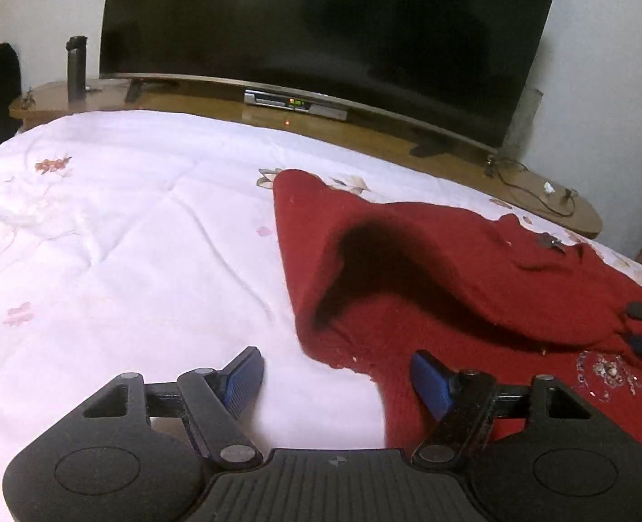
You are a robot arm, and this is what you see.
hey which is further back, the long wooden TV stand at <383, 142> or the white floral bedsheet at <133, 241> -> long wooden TV stand
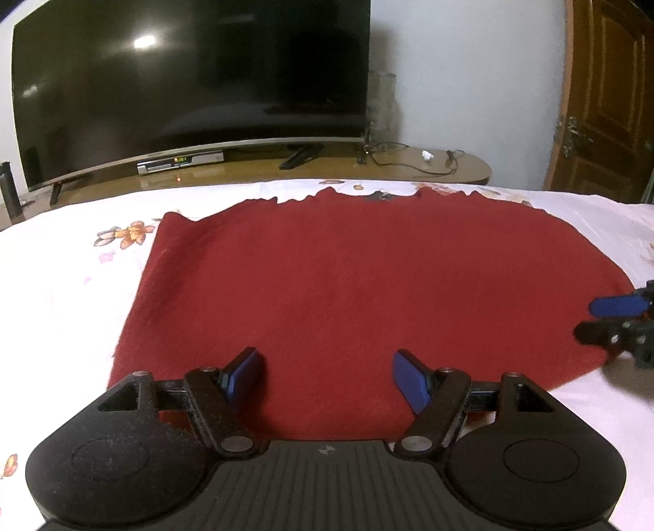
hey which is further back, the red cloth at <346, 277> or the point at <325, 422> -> red cloth at <346, 277>
